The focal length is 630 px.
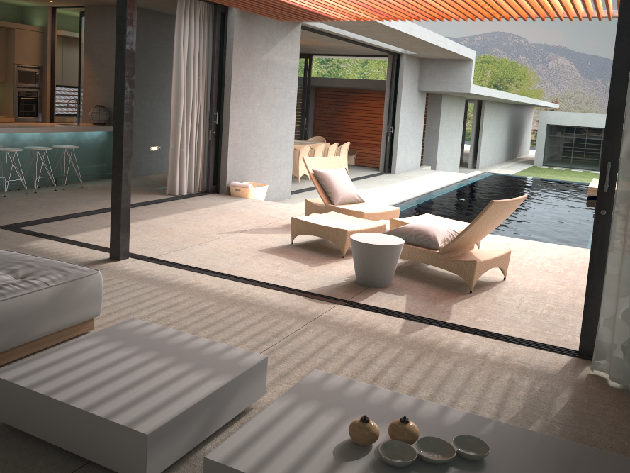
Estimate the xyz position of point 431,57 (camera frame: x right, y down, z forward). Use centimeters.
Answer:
(324, -498, 1712)

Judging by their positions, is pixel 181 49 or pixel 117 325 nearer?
pixel 117 325

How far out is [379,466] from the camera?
235cm

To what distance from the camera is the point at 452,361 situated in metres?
3.98

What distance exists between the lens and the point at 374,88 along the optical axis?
734 inches

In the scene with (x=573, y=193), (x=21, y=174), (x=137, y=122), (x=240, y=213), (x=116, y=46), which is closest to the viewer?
(x=116, y=46)

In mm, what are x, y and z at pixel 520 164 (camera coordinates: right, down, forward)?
(10464, -3694, 32006)

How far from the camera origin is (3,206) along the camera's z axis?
7.64 metres

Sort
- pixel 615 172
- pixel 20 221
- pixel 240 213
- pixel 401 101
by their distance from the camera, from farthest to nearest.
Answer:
1. pixel 401 101
2. pixel 240 213
3. pixel 20 221
4. pixel 615 172

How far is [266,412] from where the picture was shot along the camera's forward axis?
105 inches

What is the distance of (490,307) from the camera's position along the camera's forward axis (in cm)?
515

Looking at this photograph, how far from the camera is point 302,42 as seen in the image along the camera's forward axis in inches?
597

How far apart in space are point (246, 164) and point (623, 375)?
7.36m

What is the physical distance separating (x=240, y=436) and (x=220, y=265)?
3.42m

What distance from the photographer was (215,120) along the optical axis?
9.62m

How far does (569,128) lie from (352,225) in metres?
27.6

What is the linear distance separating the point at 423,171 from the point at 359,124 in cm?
467

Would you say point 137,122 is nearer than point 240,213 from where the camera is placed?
No

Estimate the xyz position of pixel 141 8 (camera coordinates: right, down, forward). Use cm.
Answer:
(-300, -393, 1041)

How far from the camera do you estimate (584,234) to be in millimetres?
10292

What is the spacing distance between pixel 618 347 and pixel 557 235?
6670 mm

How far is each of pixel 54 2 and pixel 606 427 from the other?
34.5ft

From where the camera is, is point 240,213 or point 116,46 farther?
point 240,213
